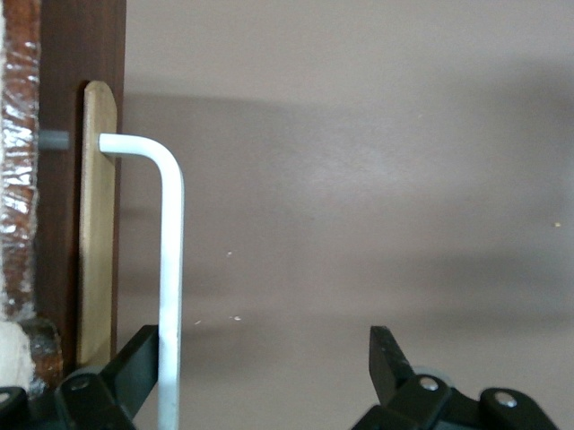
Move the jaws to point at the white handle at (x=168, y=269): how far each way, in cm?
left 3.6, up 4.5
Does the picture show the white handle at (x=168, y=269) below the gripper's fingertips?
no
